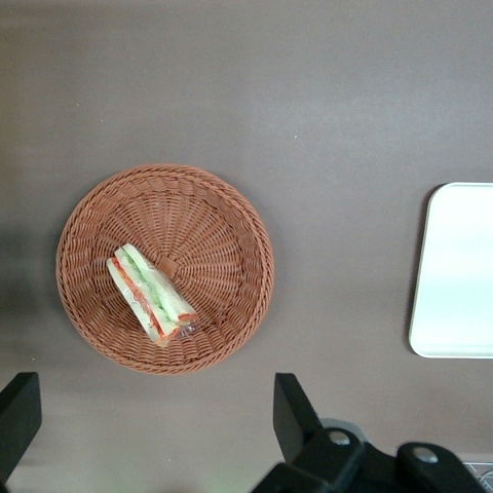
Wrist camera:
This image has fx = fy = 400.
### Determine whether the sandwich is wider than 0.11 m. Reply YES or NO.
NO

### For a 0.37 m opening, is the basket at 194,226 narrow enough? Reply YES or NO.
YES

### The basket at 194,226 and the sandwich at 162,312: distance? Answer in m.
0.137

